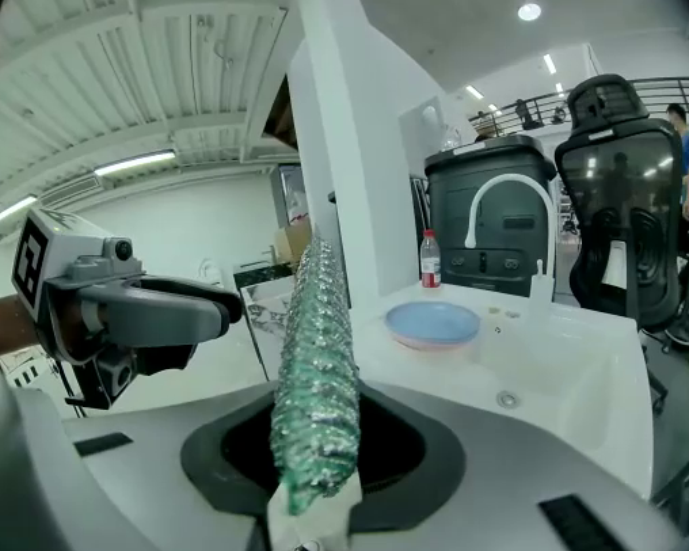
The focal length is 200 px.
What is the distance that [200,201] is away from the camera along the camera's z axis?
316.2 centimetres

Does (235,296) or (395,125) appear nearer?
(235,296)

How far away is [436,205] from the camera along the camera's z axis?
36.00 inches

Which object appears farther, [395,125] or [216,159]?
[216,159]

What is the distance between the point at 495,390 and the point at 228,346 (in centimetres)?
233.1

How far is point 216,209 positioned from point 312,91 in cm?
299.0

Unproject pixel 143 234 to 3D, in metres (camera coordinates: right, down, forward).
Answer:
(-3.651, -0.781, 2.700)

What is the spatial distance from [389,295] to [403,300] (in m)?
0.06

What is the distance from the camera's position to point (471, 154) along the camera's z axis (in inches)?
26.82

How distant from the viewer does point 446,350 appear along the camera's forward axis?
426mm

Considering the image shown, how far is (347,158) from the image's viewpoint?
71.7 cm

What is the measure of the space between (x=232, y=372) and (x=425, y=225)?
1.96 m

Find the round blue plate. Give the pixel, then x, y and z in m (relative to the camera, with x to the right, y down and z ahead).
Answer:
(433, 325), at (0.252, 0.138, 0.551)

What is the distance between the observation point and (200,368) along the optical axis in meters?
1.60

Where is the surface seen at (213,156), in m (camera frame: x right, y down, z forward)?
(-2.341, -2.191, 2.988)

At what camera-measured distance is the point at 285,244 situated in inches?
70.01

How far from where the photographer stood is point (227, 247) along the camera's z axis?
349.7 centimetres

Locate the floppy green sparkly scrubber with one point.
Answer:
(313,365)
